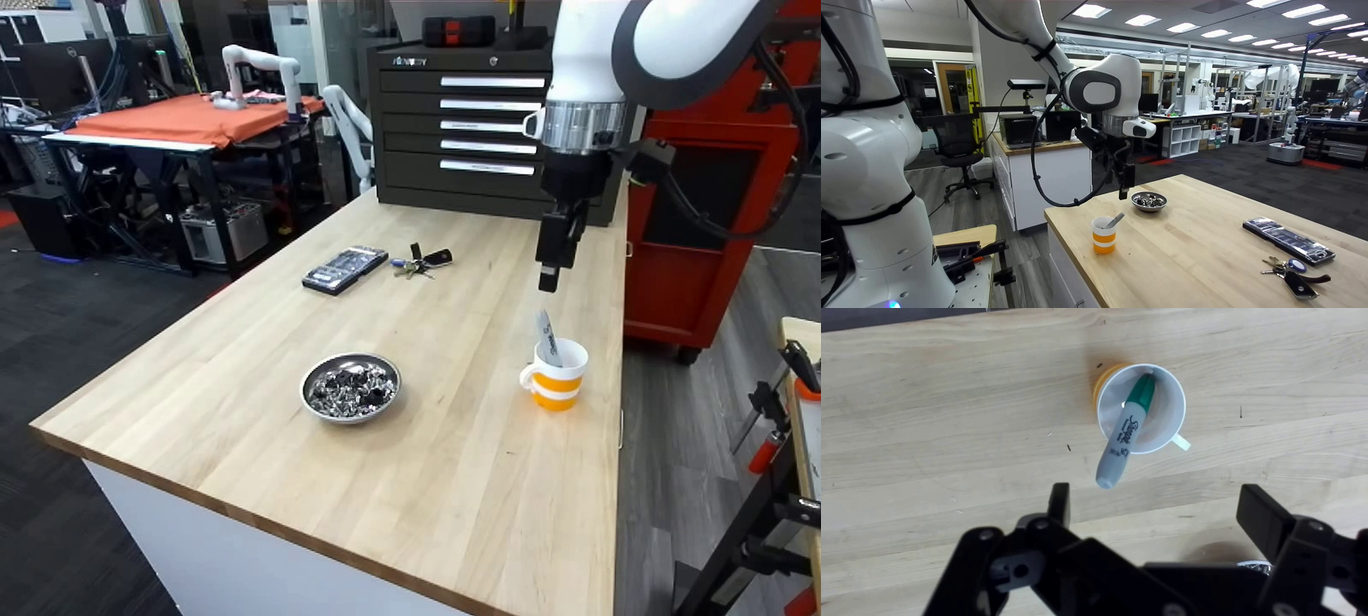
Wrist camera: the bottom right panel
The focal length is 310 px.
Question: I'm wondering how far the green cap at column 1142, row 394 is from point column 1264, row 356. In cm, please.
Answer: 15.4

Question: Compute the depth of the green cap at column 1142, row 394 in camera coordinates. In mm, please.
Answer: 281

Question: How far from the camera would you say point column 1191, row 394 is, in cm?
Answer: 33.8

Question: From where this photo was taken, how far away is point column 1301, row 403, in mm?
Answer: 355

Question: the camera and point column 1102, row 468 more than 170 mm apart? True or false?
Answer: true

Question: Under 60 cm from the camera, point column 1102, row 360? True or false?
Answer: true

